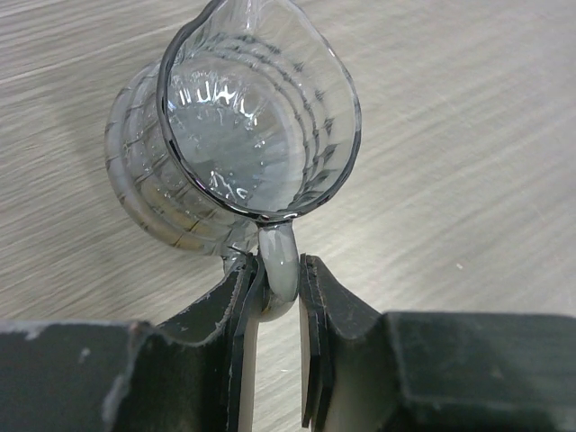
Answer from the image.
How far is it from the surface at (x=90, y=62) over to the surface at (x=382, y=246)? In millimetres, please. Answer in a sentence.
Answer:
The Euclidean distance from the surface at (x=90, y=62) to the surface at (x=382, y=246) measures 213 mm.
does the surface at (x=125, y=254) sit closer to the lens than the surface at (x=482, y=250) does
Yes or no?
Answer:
yes
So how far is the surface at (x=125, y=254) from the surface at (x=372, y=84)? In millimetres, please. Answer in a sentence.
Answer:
The estimated distance from the surface at (x=372, y=84) to the surface at (x=125, y=254) is 193 mm.
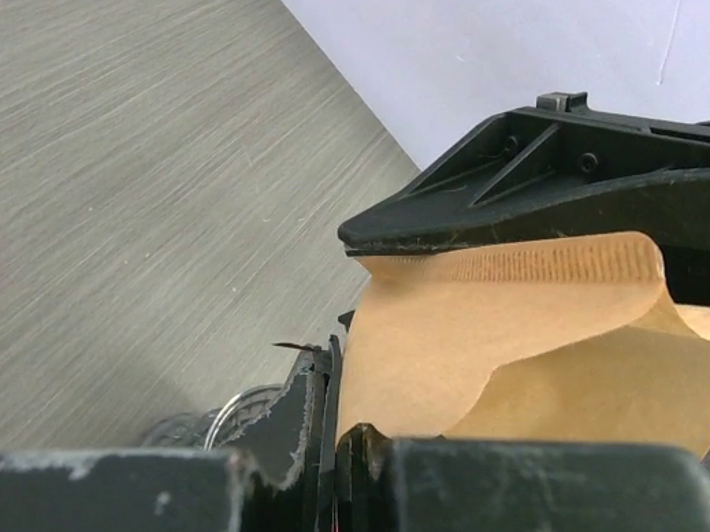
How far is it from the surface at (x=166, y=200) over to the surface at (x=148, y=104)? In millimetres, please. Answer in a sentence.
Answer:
The Euclidean distance from the surface at (x=166, y=200) to the surface at (x=148, y=104) measures 110 mm.
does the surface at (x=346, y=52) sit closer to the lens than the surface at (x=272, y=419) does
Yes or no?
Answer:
no
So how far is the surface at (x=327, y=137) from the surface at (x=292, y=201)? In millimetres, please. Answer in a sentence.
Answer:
The estimated distance from the surface at (x=292, y=201) to the surface at (x=327, y=137) is 127 mm.
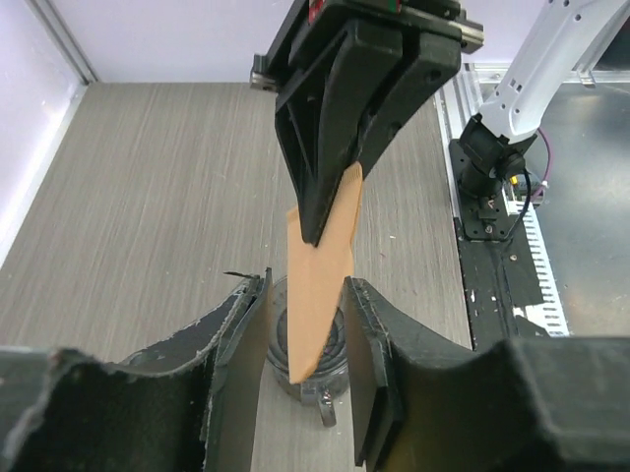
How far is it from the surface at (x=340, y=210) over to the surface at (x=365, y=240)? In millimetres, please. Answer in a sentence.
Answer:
The Euclidean distance from the surface at (x=340, y=210) to the surface at (x=365, y=240) measures 400 mm.
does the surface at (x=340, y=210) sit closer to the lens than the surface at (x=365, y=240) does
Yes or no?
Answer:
yes
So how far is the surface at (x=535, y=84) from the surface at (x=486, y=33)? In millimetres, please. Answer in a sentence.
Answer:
The estimated distance from the surface at (x=486, y=33) to the surface at (x=535, y=84) is 372 mm.
